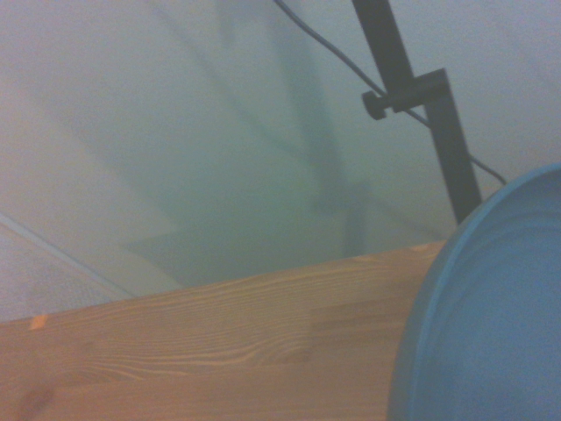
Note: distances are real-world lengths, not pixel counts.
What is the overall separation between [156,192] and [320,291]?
502 millimetres

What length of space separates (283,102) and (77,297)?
56.01 inches

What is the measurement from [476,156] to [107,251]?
0.687 meters

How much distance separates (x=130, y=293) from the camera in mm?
1167

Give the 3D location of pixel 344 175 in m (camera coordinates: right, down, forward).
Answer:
(0.097, -0.053, 0.809)

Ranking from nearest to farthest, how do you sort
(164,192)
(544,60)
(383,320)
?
(383,320) < (544,60) < (164,192)

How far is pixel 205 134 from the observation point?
75.1cm

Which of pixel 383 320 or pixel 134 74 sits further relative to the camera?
pixel 134 74

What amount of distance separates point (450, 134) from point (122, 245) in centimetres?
71.5

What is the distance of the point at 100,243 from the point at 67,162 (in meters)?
0.233

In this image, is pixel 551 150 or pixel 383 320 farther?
pixel 551 150

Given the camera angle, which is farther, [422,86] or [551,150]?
[551,150]

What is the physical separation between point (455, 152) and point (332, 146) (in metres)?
0.306

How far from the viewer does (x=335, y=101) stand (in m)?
0.690

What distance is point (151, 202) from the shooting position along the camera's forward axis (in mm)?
888

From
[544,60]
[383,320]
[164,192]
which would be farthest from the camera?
[164,192]

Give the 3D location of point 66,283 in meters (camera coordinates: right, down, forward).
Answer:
(-0.765, 0.262, 1.914)

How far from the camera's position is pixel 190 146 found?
77.3 centimetres

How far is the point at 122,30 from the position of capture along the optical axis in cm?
62.2

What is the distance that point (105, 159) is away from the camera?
0.806m

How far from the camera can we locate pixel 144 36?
0.627 meters

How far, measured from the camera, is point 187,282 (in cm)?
111.8

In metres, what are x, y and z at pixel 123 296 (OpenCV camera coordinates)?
(-0.344, 0.189, 1.169)
